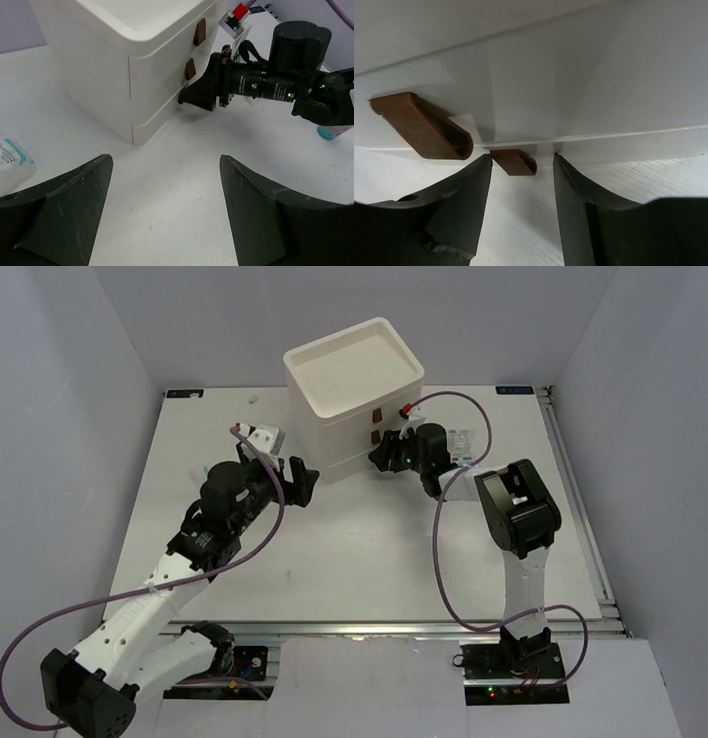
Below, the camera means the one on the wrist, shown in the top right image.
The distance between the lens and the lowest brown handle at pixel (513,162) is 145 millimetres.
The depth at point (386,173) is 259 millimetres.
Weighing point (656,184) against point (438,206) for camera distance, the nearer is point (438,206).
